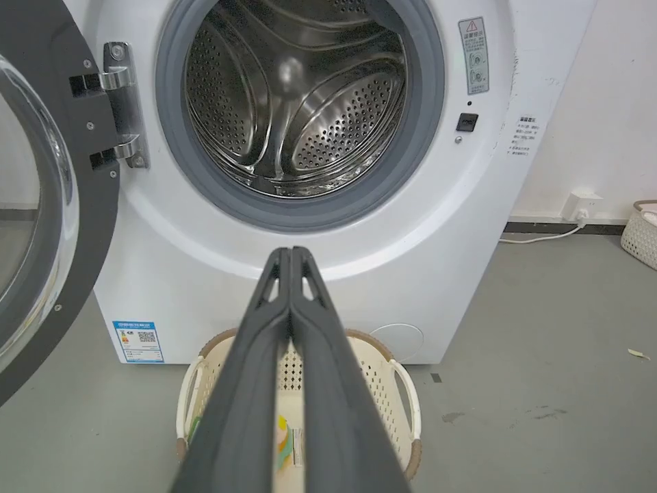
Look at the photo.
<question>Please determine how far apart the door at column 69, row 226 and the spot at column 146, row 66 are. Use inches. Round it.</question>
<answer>roughly 8 inches</answer>
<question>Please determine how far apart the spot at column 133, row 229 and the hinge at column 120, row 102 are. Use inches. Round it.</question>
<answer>roughly 6 inches</answer>
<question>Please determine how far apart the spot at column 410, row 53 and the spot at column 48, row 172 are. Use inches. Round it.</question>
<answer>roughly 15 inches</answer>
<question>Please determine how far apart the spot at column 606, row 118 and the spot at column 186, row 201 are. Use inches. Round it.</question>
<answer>roughly 46 inches</answer>
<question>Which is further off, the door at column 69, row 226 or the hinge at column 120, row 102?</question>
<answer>the hinge</answer>
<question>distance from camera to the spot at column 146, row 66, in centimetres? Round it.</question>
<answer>34 centimetres from the camera.</answer>
